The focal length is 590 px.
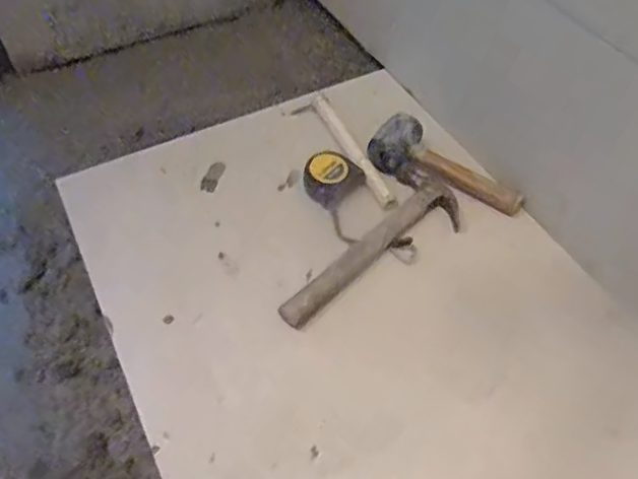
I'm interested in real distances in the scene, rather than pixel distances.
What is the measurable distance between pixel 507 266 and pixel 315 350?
28.7 cm

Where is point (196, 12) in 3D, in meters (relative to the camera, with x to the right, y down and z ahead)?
(-0.233, -0.433, 1.119)

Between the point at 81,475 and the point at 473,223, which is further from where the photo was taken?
the point at 473,223

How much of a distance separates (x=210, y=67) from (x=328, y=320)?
25.97 inches

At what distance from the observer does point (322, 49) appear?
3.841ft

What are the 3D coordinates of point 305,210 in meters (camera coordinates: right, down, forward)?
(-0.020, -0.041, 0.840)

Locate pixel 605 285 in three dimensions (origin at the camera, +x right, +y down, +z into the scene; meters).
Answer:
(0.372, 0.060, 0.761)

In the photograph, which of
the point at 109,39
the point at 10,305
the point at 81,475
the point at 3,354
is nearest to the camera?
the point at 81,475

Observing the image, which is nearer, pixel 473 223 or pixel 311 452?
pixel 311 452

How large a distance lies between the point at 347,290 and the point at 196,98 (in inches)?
25.03

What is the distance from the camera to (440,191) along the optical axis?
864mm

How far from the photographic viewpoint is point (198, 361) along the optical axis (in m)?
0.706

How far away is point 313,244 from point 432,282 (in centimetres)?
16.8

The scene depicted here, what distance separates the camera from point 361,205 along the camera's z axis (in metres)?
0.845

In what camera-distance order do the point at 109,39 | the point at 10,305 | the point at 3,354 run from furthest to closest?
the point at 109,39, the point at 10,305, the point at 3,354

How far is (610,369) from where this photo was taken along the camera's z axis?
687 mm

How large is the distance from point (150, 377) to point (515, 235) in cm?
51.8

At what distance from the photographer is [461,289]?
0.769 m

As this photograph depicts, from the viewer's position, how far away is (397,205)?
2.806 ft

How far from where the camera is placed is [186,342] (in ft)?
2.372

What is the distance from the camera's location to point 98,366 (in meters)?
0.715

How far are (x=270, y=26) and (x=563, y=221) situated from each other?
70.0cm

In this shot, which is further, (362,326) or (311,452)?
(362,326)
